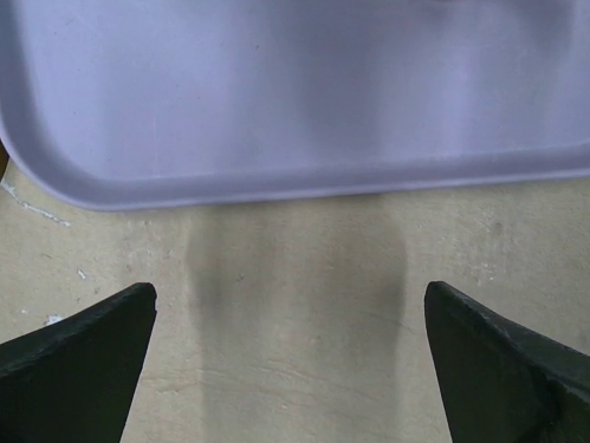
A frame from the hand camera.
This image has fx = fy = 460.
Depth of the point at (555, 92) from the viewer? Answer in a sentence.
That's 15.0cm.
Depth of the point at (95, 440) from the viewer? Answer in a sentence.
That's 10.9cm.
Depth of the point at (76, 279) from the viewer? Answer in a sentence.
That's 17.5cm.
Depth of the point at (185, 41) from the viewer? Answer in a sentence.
That's 15.3cm.
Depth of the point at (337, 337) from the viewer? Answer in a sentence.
That's 17.4cm.
